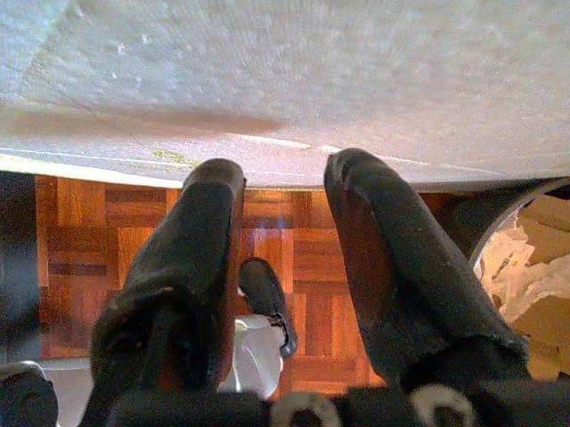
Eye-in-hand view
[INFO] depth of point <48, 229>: 71.9 cm
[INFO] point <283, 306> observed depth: 69.3 cm
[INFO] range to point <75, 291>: 72.5 cm
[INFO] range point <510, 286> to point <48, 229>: 82.2 cm
